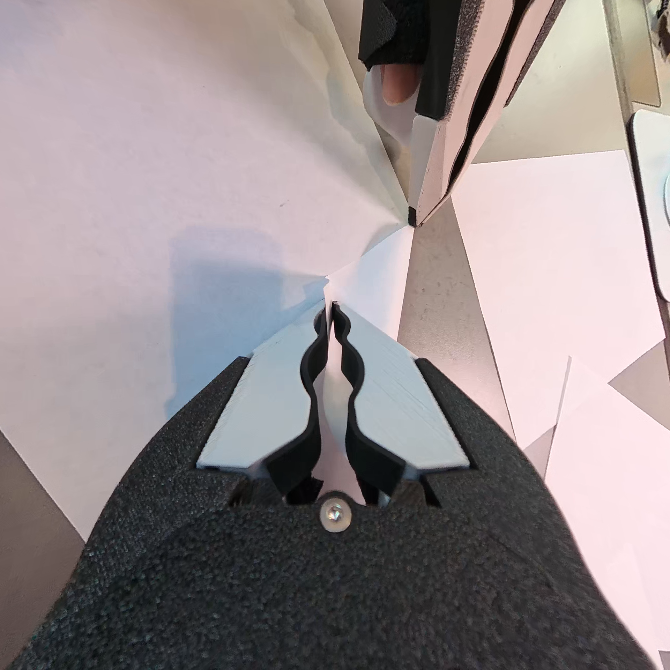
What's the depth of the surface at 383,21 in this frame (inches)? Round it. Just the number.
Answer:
4
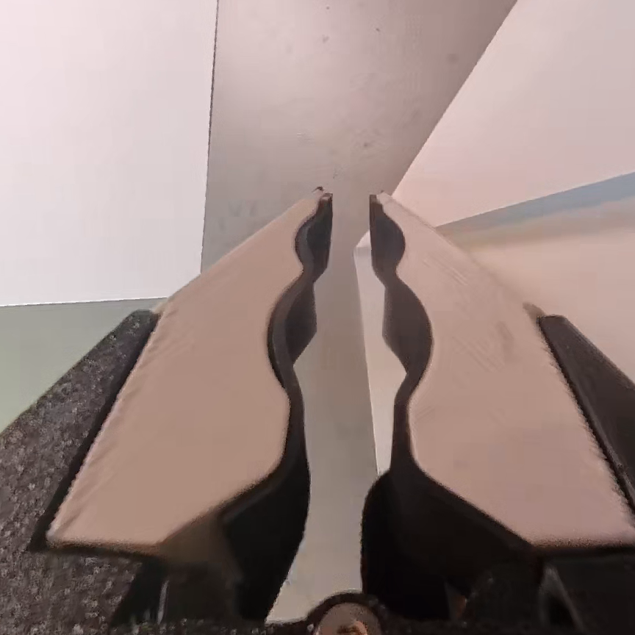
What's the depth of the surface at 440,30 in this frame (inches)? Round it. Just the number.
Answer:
6
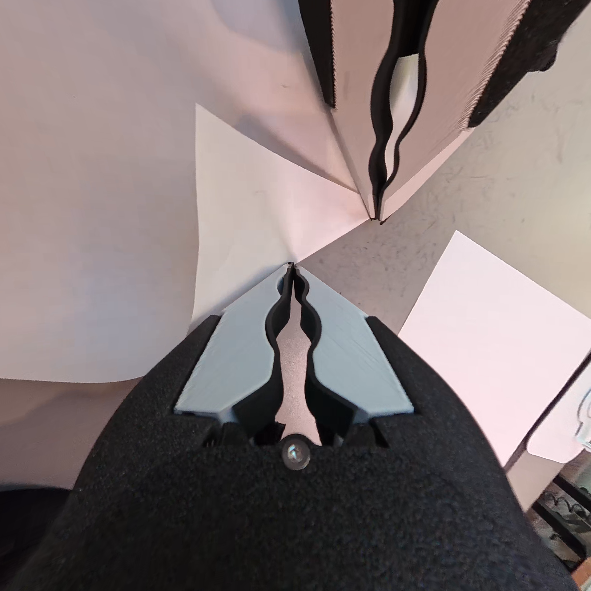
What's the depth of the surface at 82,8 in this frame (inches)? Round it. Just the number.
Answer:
4
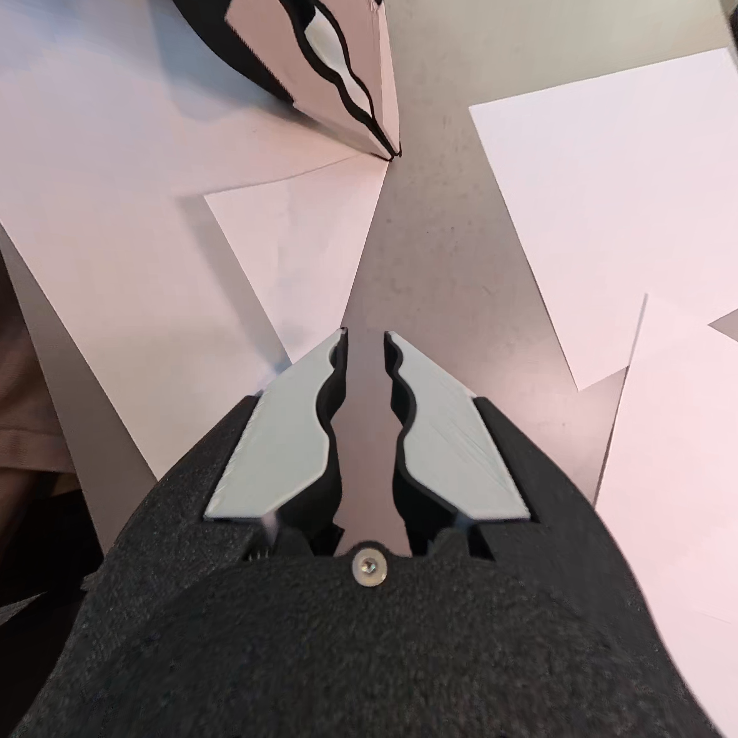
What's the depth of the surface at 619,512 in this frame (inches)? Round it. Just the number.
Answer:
9
